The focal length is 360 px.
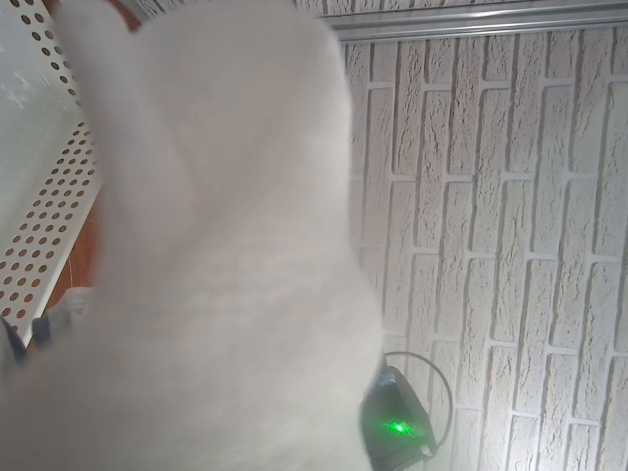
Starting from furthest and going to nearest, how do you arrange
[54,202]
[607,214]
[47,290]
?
[607,214] → [54,202] → [47,290]

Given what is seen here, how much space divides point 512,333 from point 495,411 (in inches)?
5.33

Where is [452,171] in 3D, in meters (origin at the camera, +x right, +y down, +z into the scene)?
(0.233, -0.098, 0.660)

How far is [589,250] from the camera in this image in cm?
63.2

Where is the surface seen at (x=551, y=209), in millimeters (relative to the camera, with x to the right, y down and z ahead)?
(387, -36, 640)

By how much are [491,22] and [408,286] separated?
16.45 inches

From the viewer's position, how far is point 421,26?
0.65 m

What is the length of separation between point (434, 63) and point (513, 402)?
0.57 m

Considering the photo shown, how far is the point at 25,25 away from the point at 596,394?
0.94m

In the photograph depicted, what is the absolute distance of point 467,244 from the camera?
2.145 ft

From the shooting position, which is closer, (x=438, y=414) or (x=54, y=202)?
(x=54, y=202)

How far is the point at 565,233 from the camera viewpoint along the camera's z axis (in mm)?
637

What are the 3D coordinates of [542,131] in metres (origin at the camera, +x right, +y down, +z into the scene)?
(0.368, -0.153, 0.646)

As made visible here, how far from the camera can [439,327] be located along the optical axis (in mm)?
656

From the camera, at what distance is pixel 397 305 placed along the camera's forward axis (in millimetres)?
664

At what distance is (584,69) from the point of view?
0.64 m

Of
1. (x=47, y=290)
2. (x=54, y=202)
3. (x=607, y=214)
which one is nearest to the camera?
(x=47, y=290)

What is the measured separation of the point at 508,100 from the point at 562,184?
155 millimetres

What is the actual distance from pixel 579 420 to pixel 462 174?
0.44m

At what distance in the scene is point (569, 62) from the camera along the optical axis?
2.115 ft

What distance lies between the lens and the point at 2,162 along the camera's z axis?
349 millimetres

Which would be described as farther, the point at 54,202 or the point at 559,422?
the point at 559,422

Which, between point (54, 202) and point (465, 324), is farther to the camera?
point (465, 324)
